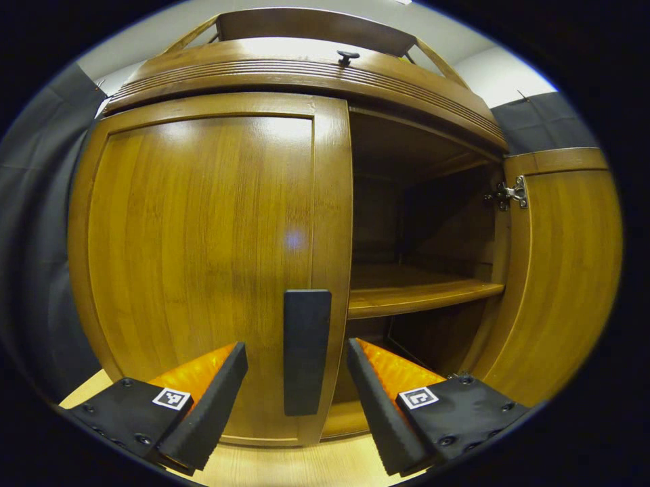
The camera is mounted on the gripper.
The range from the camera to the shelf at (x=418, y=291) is 247mm.
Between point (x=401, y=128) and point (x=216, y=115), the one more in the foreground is point (x=216, y=115).
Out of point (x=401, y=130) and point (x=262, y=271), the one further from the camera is point (x=401, y=130).
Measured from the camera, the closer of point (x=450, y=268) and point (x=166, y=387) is point (x=166, y=387).
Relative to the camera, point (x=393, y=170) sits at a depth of 431mm.
